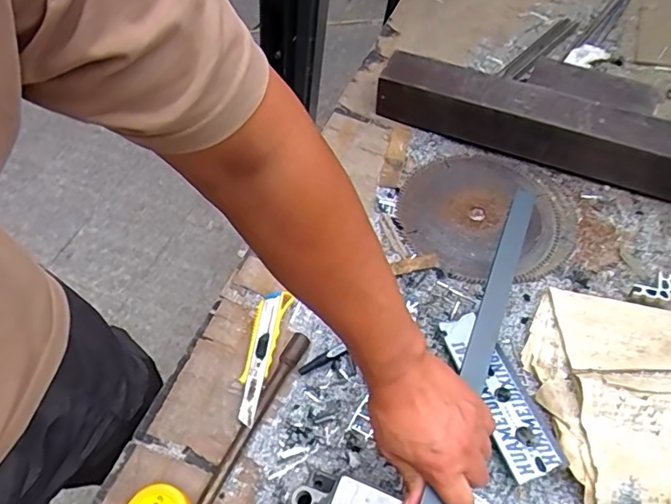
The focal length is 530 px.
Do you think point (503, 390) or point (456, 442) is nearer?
point (456, 442)

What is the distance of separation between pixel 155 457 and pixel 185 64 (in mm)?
489

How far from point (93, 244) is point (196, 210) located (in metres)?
0.34

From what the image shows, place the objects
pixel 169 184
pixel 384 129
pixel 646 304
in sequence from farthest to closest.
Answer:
pixel 169 184 → pixel 384 129 → pixel 646 304

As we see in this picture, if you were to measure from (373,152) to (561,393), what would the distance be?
461 millimetres

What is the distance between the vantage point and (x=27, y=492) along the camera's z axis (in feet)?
1.82

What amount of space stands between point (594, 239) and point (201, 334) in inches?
23.41

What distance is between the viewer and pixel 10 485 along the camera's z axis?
528 millimetres

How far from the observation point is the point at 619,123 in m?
0.82

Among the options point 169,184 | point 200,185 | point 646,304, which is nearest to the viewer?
point 200,185

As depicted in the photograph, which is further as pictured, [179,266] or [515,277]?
[179,266]

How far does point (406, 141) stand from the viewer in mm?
899

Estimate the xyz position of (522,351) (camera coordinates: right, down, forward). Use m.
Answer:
(0.244, 0.131, 0.692)

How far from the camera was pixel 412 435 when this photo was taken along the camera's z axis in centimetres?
47.2

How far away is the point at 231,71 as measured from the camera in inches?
11.39

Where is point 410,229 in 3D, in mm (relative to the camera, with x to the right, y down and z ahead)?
(114, -33, 797)

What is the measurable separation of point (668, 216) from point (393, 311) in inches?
23.83

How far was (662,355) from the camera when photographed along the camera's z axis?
2.213 ft

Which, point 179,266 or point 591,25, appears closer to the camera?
point 591,25

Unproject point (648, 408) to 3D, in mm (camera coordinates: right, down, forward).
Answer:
(371, 185, 626)

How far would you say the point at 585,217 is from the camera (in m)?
0.82

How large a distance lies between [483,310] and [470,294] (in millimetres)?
42

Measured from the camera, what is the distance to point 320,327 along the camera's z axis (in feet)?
2.30
